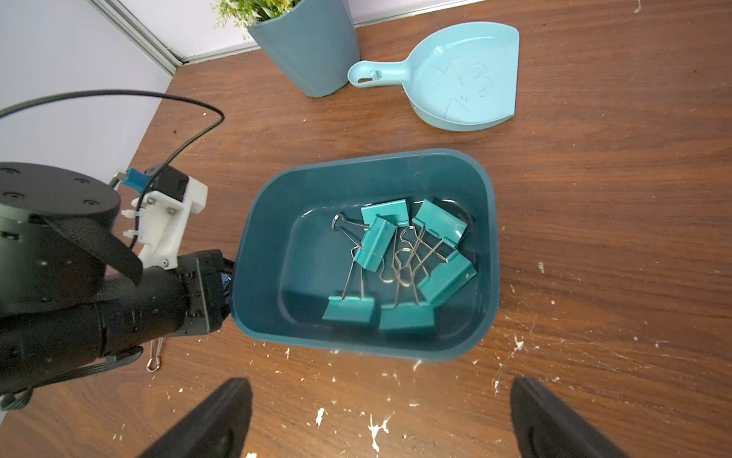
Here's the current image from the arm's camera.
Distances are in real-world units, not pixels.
The distance separating point 267,453 and point 57,134 is roughly 63.9 cm.
In the depth comparison of point 57,134 and point 190,70, the closer one is point 57,134.
The scene depth at point 544,177 is 28.4 cm.
